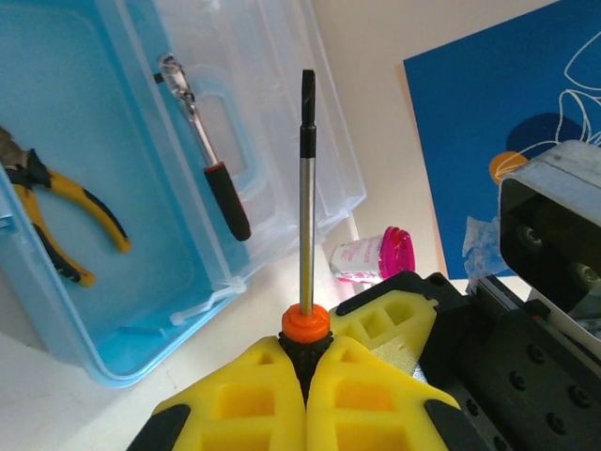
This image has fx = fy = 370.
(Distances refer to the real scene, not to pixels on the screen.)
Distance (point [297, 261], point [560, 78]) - 0.48 metres.
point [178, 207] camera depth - 0.35 metres.
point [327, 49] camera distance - 0.70 metres.
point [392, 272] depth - 0.53 metres.
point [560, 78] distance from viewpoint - 0.55 metres.
